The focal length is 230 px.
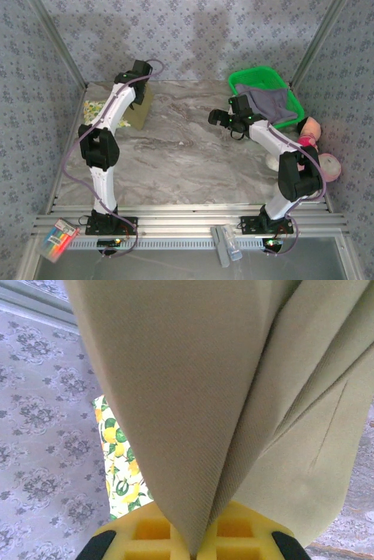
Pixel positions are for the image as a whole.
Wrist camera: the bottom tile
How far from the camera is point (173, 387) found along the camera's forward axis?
62 millimetres

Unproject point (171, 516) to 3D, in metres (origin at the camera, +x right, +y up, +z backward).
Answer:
(-0.004, -0.026, -0.062)

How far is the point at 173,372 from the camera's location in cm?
6.2

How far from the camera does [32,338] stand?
0.381m

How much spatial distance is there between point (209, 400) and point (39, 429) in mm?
394

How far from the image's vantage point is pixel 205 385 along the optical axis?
6.3 centimetres

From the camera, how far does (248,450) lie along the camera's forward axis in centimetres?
6.7

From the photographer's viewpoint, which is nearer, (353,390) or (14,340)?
(353,390)

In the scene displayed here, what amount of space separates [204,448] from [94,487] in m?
0.433

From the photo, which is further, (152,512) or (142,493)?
(142,493)

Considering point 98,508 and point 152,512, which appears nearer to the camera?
point 152,512

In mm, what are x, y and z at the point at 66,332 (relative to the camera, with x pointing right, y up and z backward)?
(-223, 162, -431)

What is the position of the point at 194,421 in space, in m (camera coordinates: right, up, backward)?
(0.002, 0.000, -0.062)

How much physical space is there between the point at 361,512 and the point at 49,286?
0.501m

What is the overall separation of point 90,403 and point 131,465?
0.680ft

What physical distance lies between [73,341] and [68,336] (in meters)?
0.012

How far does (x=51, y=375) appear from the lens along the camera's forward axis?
401mm

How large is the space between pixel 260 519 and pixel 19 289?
1.490ft

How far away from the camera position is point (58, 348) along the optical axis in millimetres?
417

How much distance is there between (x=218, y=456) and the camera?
0.062 m

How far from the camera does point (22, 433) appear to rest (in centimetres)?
35.4

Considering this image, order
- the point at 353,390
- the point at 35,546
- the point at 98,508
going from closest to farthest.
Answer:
the point at 353,390, the point at 35,546, the point at 98,508

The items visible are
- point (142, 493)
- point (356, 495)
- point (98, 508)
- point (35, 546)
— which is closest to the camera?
point (356, 495)
